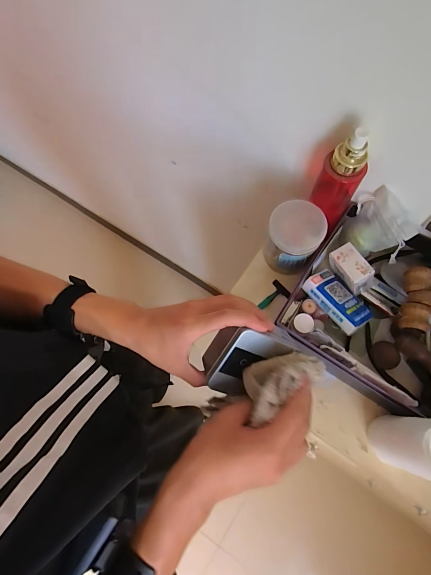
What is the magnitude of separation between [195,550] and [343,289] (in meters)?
1.213

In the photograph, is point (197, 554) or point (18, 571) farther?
point (197, 554)

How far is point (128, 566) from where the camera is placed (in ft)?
0.869

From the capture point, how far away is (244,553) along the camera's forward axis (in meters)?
1.209

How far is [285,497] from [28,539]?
4.647 ft

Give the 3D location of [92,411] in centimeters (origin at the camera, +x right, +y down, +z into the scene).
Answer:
(-13.0, 13.0, 33.0)

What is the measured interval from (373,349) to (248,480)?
300 mm

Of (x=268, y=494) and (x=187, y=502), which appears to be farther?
(x=268, y=494)

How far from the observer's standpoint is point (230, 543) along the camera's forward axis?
4.051 feet

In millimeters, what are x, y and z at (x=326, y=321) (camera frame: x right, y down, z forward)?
(179, 55, 506)

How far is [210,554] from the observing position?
118.8cm

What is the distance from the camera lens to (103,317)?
35.2 centimetres

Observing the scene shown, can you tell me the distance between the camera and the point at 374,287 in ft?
1.711

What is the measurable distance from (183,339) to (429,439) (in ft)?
0.917

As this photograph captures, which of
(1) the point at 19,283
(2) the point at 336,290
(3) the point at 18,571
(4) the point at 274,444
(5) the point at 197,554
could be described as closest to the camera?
(3) the point at 18,571

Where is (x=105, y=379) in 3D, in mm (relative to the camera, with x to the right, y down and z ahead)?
(-127, 106, 363)

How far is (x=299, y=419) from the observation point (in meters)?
0.289

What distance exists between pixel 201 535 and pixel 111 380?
1172mm

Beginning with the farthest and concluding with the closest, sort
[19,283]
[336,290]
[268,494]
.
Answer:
[268,494] → [336,290] → [19,283]

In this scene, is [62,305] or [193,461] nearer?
[193,461]

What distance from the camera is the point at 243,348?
1.089 ft

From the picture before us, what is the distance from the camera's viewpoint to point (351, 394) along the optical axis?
47.6cm

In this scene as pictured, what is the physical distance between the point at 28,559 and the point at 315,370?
272mm
